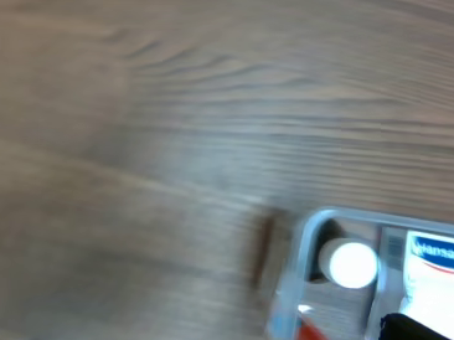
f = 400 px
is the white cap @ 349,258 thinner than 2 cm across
no

